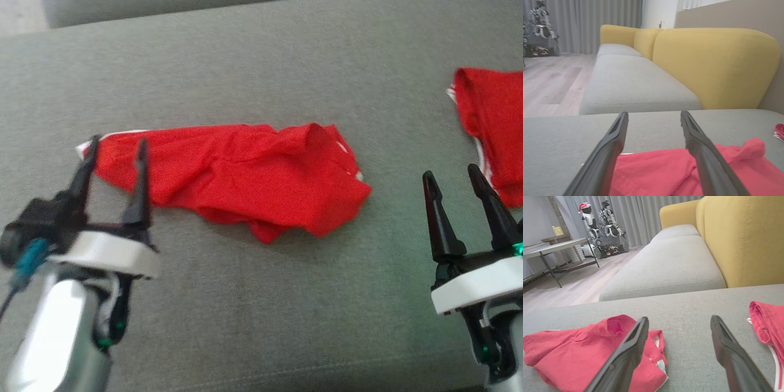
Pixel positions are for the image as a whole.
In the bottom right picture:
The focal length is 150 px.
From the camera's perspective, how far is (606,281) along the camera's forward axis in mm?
1972

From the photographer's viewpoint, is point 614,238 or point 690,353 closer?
point 690,353

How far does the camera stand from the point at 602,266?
275.5 centimetres

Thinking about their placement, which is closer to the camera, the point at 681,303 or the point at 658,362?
the point at 658,362

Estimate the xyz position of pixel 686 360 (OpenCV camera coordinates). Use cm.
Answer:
(5.0, 10.3, 22.6)

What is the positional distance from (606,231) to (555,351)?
11.798 ft

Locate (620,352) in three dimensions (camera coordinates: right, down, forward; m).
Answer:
(-0.016, 0.030, 0.078)

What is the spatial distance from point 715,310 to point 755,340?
0.351ft

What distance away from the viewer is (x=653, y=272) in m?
0.71

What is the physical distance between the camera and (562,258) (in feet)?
11.23

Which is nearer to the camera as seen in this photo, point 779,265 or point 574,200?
point 779,265

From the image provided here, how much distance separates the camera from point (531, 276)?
2437 millimetres

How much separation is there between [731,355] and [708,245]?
124.7cm

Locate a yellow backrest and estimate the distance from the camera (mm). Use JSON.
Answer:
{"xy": [770, 230], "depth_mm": 412}

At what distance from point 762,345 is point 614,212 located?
4.09m

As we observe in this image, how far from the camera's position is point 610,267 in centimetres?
257.6

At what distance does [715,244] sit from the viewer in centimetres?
82.9

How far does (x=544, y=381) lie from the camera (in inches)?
9.83
